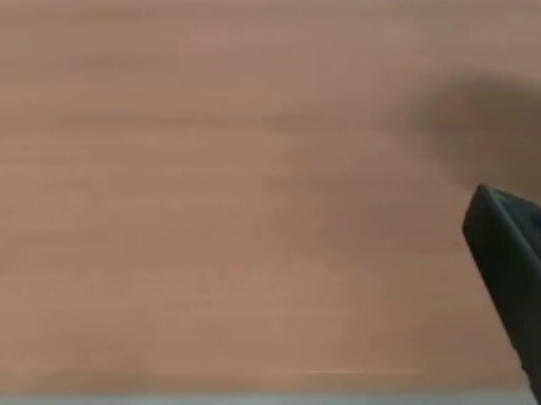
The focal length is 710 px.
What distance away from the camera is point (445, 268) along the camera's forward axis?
45.8cm

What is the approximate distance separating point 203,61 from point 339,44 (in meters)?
0.133

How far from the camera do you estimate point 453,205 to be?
509mm

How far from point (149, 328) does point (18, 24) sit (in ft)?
1.391

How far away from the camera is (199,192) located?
0.498 metres

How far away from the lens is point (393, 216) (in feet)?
1.623

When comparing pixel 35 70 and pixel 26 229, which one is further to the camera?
pixel 35 70

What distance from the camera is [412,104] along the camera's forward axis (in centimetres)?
61.3

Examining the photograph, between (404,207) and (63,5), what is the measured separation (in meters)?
0.434

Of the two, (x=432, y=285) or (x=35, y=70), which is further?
(x=35, y=70)

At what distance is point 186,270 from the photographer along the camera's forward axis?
43.5 centimetres

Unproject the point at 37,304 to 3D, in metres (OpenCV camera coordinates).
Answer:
(-0.139, 0.060, 0.401)

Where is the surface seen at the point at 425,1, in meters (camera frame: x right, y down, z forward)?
(0.157, -0.211, 0.786)

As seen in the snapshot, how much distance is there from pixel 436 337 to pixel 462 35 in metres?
0.401

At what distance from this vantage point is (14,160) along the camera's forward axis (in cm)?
51.0

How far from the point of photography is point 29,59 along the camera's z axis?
0.630 meters

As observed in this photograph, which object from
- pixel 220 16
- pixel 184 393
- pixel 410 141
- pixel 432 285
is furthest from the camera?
pixel 220 16

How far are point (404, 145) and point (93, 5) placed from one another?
0.369 metres

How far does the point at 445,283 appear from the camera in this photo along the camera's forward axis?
1.468 ft

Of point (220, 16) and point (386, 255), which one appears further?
point (220, 16)

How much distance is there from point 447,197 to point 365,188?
0.056m

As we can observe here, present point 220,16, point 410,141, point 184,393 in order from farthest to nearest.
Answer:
point 220,16
point 410,141
point 184,393

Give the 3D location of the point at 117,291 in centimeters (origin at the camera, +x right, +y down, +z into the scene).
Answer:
(-9.4, 5.4, 41.6)
